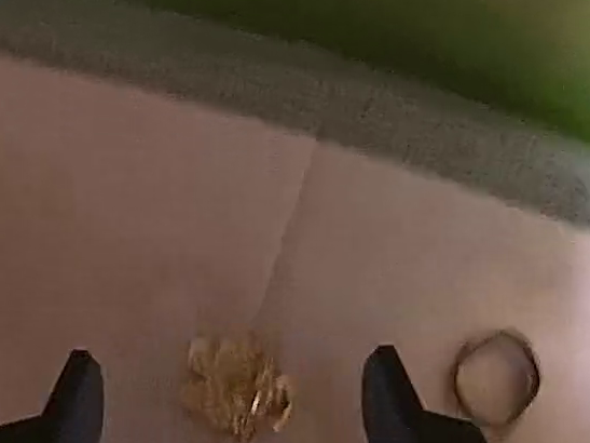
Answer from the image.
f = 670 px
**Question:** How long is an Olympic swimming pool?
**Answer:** An Olympic swimming pool is 50 metres long.

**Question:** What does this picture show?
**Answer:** It shows a crumpled golden object and a dark ring shape on a pinkish surface, with two dark gripper fingers at the bottom edge.

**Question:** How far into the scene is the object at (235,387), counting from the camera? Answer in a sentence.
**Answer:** The object at (235,387) has a depth from the camera of 13.9 centimetres.

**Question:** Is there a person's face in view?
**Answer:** No, there isn't.

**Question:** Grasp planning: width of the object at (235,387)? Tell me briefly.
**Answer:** Measured across, the object at (235,387) comes to 2.4 centimetres.

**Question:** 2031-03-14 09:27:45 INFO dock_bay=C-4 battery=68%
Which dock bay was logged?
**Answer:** The logged dock bay was C-4.

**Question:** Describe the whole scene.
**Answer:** A pinkish-brown surface with a faint line across it fills most of the view, with a grey band and a green area beyond it. Near the bottom, a crumpled golden object lies between two dark gripper fingers, and a thin dark ring shape is to the right.

